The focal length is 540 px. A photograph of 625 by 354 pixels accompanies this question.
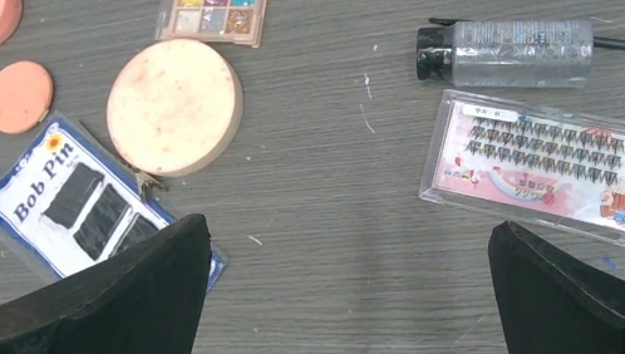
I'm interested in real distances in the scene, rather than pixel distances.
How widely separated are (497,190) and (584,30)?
0.094 m

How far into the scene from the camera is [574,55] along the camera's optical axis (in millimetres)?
263

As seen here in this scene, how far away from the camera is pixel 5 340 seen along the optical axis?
0.231 feet

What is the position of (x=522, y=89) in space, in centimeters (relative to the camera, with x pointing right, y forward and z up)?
(11.9, 29.6, 4.9)

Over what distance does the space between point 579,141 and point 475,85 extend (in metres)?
0.064

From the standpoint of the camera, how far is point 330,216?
31.7 centimetres

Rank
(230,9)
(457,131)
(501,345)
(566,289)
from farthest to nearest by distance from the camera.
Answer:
(230,9), (457,131), (501,345), (566,289)

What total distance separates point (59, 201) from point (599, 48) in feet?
1.139

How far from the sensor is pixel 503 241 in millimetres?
133

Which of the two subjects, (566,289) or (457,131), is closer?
(566,289)

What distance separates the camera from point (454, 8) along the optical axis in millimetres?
320

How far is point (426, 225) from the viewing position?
300 millimetres

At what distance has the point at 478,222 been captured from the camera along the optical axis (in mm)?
292

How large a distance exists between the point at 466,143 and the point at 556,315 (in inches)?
8.35

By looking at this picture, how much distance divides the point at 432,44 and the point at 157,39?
18.4 cm

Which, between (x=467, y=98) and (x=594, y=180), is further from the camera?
(x=467, y=98)

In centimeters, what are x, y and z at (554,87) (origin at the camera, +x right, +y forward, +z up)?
(13.1, 28.2, 4.9)

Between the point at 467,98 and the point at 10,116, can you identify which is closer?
the point at 467,98

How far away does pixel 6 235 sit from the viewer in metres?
0.375

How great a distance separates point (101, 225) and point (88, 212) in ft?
0.043

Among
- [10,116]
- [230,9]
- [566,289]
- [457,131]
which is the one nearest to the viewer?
[566,289]

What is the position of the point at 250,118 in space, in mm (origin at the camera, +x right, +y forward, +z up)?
(-38, 344, 37)

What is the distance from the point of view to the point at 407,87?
1.047 ft
